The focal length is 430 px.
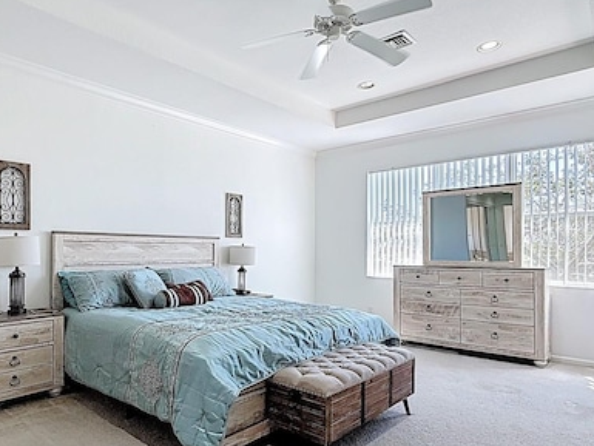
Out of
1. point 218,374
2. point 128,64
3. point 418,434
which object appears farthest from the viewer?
point 128,64

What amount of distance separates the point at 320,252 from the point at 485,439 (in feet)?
14.2

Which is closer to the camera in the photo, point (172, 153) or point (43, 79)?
point (43, 79)

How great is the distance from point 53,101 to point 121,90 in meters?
0.67

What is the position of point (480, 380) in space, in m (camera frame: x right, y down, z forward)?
(1.68, 1.49, 4.22)

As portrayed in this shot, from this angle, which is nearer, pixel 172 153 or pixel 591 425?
pixel 591 425

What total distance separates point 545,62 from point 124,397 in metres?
4.53

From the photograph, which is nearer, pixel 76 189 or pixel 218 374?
pixel 218 374

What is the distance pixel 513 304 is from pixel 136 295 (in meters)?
3.93

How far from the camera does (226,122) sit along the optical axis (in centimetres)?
536

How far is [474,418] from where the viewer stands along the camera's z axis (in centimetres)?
323

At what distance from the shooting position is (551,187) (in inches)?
205

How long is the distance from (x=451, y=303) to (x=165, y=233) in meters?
3.41

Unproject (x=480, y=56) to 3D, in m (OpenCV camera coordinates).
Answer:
(1.61, -1.48, 4.36)

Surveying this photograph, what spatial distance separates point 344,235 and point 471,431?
399 cm

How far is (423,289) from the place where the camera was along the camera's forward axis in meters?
5.54

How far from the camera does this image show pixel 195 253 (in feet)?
16.6

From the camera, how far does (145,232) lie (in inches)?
180

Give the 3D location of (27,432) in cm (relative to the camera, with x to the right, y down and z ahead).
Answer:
(-179, 139, 254)

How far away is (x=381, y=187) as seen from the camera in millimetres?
6464

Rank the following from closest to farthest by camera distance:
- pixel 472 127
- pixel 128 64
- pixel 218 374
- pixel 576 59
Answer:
pixel 218 374
pixel 128 64
pixel 576 59
pixel 472 127

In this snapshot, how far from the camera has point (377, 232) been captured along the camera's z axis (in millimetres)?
6455

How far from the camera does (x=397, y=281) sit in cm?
574
